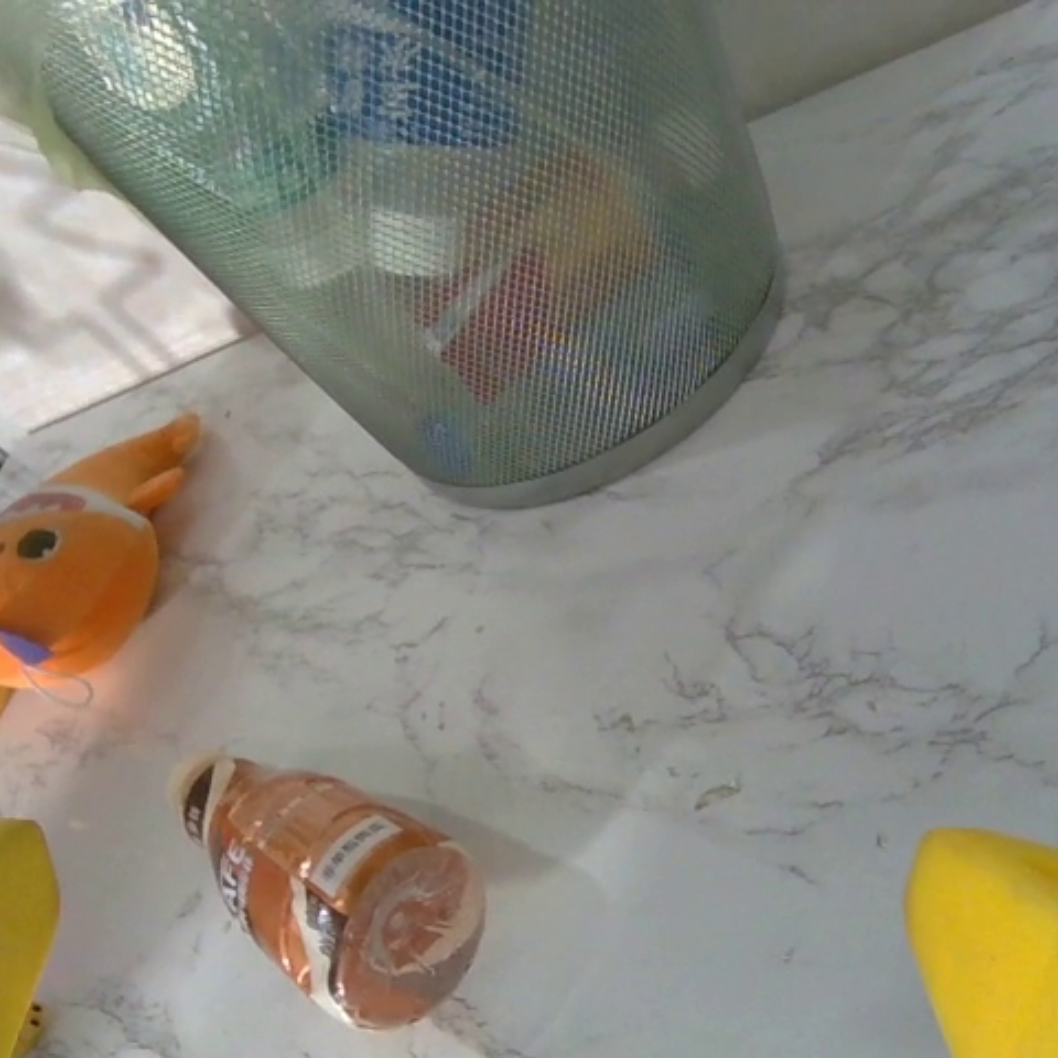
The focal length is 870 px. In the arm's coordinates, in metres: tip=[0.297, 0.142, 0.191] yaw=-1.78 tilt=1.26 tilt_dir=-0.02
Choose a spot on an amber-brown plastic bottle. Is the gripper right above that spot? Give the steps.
Amber-brown plastic bottle: pixel (360, 898)
Going straight down, the gripper lands: below the image
Error right in the image ≈ -0.105 m
Error up in the image ≈ 0.057 m
Image right, in the arm's axes = (cos(yaw), sin(yaw)) = (cos(-1.78), sin(-1.78)) = (-0.208, -0.978)
Image up, in the arm's axes = (-sin(yaw), cos(yaw)) = (0.978, -0.208)
Move = error right × image right + error up × image up = -0.105 × (-0.208, -0.978) + 0.057 × (0.978, -0.208) = (0.078, 0.091) m
Goal = tip + move = (0.297, 0.142) + (0.078, 0.091) = (0.375, 0.233) m
Length of the move = √(0.078² + 0.091²) = 0.120 m
Lined up (within 0.02 m)? 0.120 ≥ 0.02, so no
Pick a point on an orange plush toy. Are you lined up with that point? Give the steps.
Orange plush toy: pixel (47, 589)
Going straight down, the gripper lands: below the image
Error right in the image ≈ -0.313 m
Error up in the image ≈ 0.248 m
Image right, in the arm's axes = (cos(yaw), sin(yaw)) = (cos(-1.78), sin(-1.78)) = (-0.208, -0.978)
Image up, in the arm's axes = (-sin(yaw), cos(yaw)) = (0.978, -0.208)
Move = error right × image right + error up × image up = -0.313 × (-0.208, -0.978) + 0.248 × (0.978, -0.208) = (0.308, 0.255) m
Goal = tip + move = (0.297, 0.142) + (0.308, 0.255) = (0.605, 0.397) m
Length of the move = √(0.308² + 0.255²) = 0.400 m
Lined up (within 0.02 m)? 0.400 ≥ 0.02, so no
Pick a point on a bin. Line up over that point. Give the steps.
Bin: pixel (488, 210)
Going straight down, the gripper lands: below the image
Error right in the image ≈ -0.015 m
Error up in the image ≈ 0.229 m
Image right, in the arm's axes = (cos(yaw), sin(yaw)) = (cos(-1.78), sin(-1.78)) = (-0.208, -0.978)
Image up, in the arm's axes = (-sin(yaw), cos(yaw)) = (0.978, -0.208)
Move = error right × image right + error up × image up = -0.015 × (-0.208, -0.978) + 0.229 × (0.978, -0.208) = (0.227, -0.033) m
Goal = tip + move = (0.297, 0.142) + (0.227, -0.033) = (0.524, 0.109) m
Length of the move = √(0.227² + (-0.033)²) = 0.229 m
Lined up before moving (within 0.02 m)? 0.229 ≥ 0.02, so no
